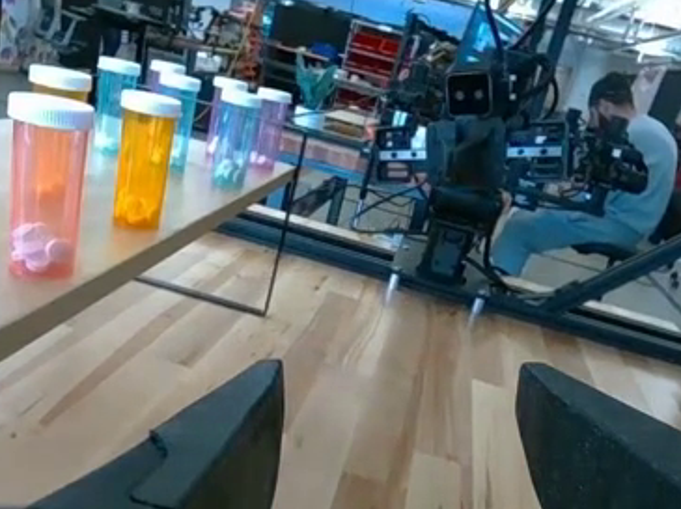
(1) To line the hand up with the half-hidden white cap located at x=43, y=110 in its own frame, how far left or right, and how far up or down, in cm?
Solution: 11.3 to the left, 4.2 up
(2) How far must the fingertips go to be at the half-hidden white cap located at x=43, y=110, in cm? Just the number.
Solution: 16.1
